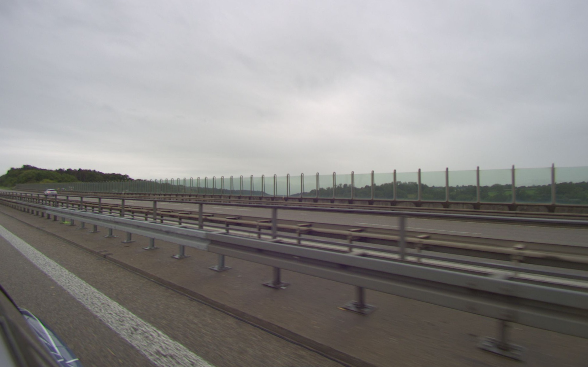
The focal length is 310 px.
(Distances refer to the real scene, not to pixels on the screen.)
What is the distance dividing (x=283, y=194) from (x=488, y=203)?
755 inches

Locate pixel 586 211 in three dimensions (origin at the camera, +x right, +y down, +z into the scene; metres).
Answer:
(17.08, 1.64, 17.53)

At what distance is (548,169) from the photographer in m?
18.8

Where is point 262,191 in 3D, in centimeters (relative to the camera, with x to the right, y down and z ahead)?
(-310, 106, 3567)

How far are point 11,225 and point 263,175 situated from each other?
25011mm

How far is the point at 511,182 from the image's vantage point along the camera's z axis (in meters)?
20.1

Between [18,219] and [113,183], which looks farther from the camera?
[113,183]

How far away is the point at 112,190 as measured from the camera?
69223 millimetres

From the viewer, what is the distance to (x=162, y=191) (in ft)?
175

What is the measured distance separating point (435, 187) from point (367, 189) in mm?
5576

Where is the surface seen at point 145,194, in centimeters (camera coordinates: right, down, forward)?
(-2666, 219, 5668)

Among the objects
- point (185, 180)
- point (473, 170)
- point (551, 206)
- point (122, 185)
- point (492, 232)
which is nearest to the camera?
point (492, 232)

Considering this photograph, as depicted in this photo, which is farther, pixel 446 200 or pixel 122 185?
pixel 122 185

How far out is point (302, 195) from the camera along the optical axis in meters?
31.9

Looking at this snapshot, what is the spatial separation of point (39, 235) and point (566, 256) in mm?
12880

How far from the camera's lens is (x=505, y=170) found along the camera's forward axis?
20.3 meters

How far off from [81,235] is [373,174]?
22.1 metres

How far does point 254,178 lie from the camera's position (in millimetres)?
36632

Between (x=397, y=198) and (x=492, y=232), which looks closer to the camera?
(x=492, y=232)

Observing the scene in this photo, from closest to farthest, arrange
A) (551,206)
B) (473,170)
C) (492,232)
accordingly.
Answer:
(492,232) < (551,206) < (473,170)

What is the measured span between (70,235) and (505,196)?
23.6 m

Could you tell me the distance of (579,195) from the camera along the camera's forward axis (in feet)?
58.6

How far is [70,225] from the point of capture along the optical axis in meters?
11.4
